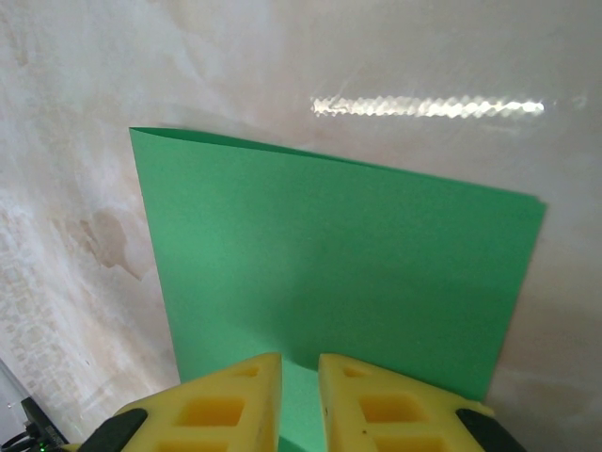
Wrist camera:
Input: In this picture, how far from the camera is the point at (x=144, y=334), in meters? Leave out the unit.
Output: 0.157
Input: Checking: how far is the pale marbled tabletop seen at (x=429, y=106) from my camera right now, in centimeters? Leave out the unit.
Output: 5.6
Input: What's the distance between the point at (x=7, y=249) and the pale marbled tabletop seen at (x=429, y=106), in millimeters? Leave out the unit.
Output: 312
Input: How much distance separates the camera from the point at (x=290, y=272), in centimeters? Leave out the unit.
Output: 8.6
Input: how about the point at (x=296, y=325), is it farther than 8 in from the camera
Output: No
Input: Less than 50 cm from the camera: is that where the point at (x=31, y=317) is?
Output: Yes
